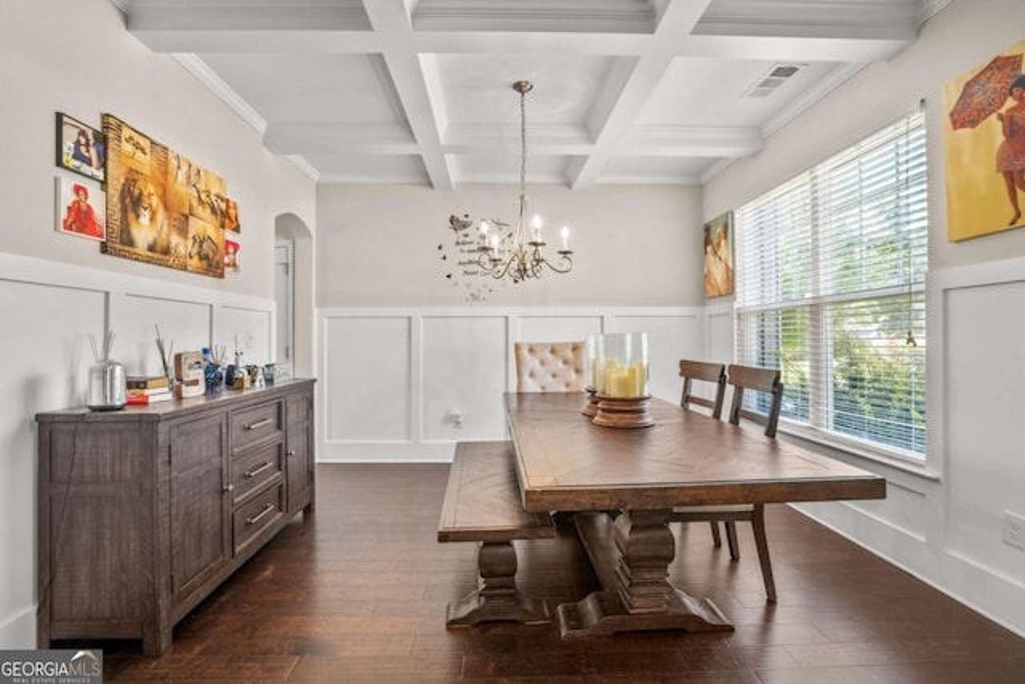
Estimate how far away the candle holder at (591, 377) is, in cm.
254.9
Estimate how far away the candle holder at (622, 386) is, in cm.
221.3
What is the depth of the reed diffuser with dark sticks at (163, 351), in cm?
255.7
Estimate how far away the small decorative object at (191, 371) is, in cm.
245.1
